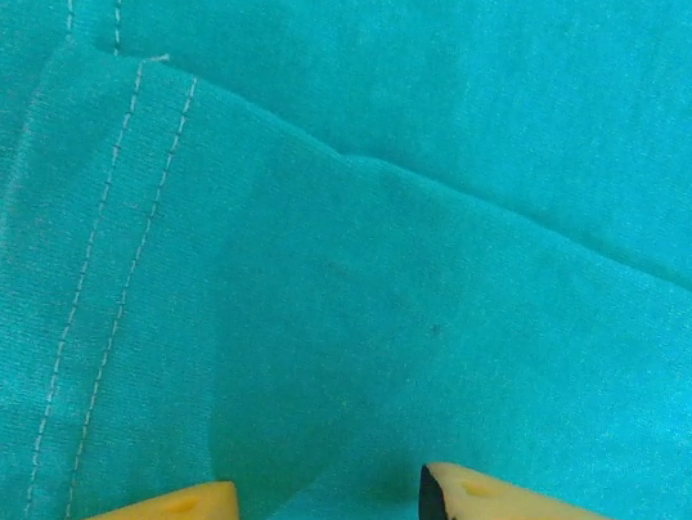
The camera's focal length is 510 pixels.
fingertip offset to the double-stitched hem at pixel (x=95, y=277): left: 36 mm, up: 41 mm, forward: 3 mm
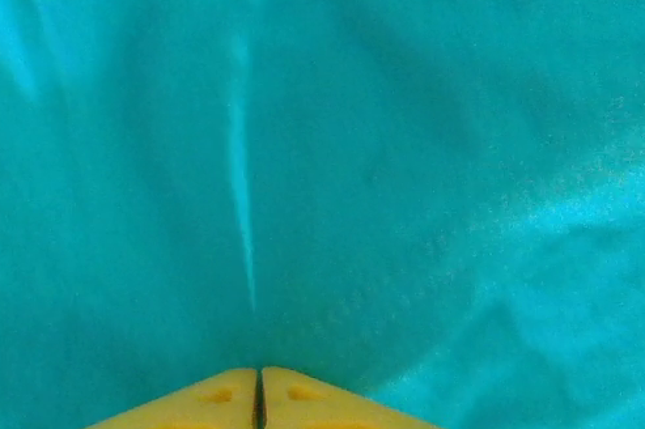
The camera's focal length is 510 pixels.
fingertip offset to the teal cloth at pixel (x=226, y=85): left: 6 mm, up: 51 mm, forward: 19 mm
